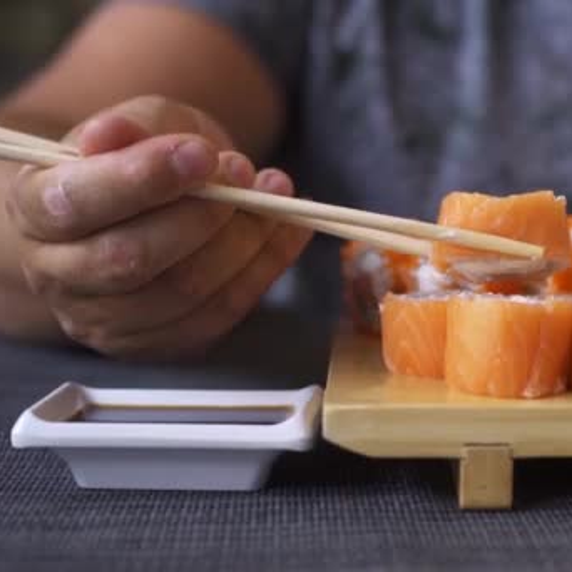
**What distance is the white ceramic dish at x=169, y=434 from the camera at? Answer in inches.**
Approx. 19.1 in

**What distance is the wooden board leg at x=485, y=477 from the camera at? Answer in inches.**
Approx. 19.3 in

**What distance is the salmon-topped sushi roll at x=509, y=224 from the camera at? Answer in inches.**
Approx. 21.1 in

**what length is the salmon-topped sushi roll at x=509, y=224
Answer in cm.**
Approx. 4.4 cm

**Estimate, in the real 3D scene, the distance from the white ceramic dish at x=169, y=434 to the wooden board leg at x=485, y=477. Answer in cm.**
Approx. 9.3 cm

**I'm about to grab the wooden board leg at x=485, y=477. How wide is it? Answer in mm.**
Approx. 17 mm

